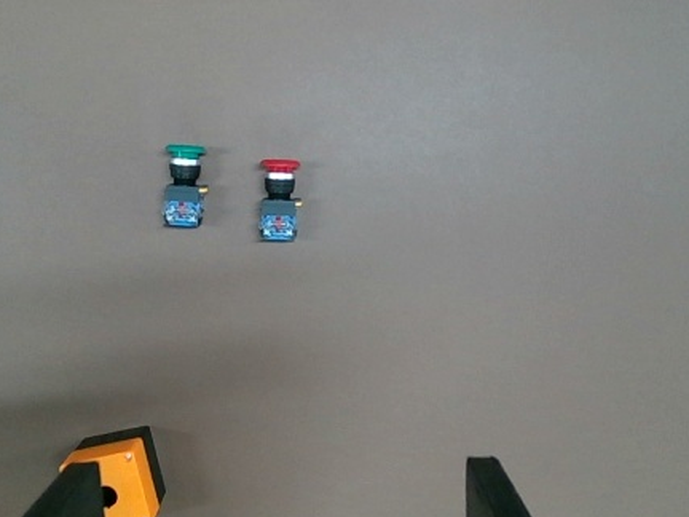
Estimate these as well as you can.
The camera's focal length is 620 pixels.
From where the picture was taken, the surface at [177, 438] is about 64 cm away.
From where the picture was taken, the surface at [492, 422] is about 66 cm away.
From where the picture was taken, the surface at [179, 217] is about 59 cm away.
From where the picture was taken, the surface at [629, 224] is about 64 cm away.
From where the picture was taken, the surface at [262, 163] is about 61 cm away.
